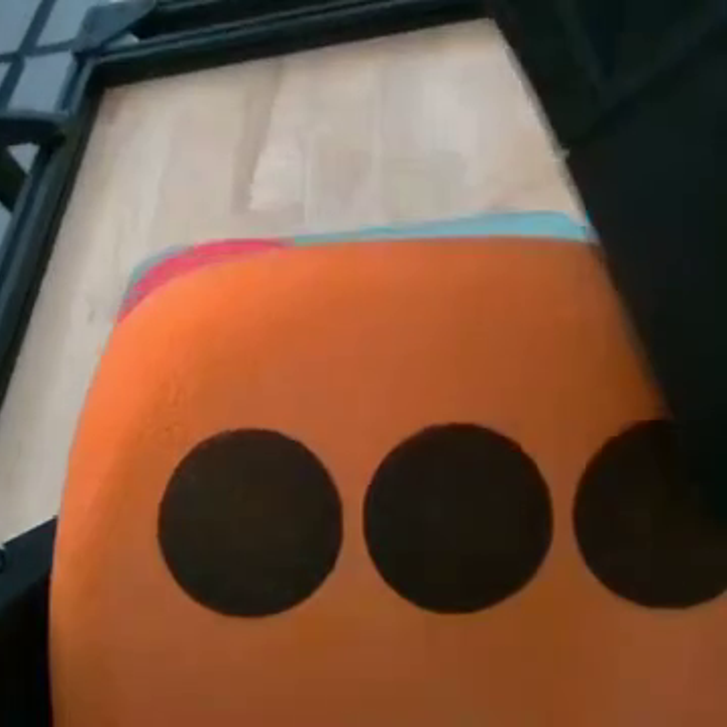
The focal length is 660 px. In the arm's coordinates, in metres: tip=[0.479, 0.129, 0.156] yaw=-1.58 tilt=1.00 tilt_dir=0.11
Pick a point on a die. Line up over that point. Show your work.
Die: at (461, 485)
Spot straight below the gripper: (425, 485)
Error right in the picture ≈ 0.007 m
Error up in the picture ≈ -0.023 m
Picture right, in the arm's axes = (cos(yaw), sin(yaw)) = (cos(-1.58), sin(-1.58)) = (-0.009, -1.000)
Picture up, in the arm's axes = (-sin(yaw), cos(yaw)) = (1.000, -0.009)
Move = error right × picture right + error up × picture up = 0.007 × (-0.009, -1.000) + (-0.023) × (1.000, -0.009) = (-0.023, -0.007) m
New position = tip + move = (0.479, 0.129) + (-0.023, -0.007) = (0.456, 0.122) m
Length of the move = √((-0.023)² + (-0.007)²) = 0.024 m
Lined up to begin with (within 0.02 m)? 0.024 ≥ 0.02, so no
